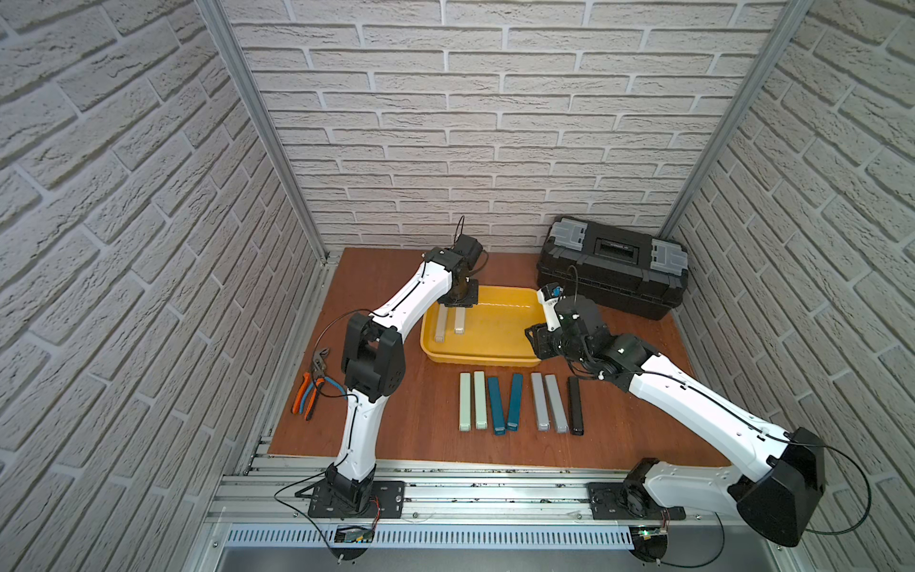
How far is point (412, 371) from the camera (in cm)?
95.4
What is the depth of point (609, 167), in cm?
101.1
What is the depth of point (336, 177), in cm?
103.9
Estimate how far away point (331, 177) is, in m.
1.04
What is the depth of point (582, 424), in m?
0.84
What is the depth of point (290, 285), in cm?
106.1
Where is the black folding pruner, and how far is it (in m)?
(574, 383), 0.901 m
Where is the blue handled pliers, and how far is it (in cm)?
(318, 363), 94.6 cm
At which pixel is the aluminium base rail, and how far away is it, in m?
(275, 502), 0.675 m
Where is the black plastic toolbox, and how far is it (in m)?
(614, 268), 0.976 m
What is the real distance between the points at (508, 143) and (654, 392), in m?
0.74
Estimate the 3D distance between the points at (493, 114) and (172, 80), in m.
0.66
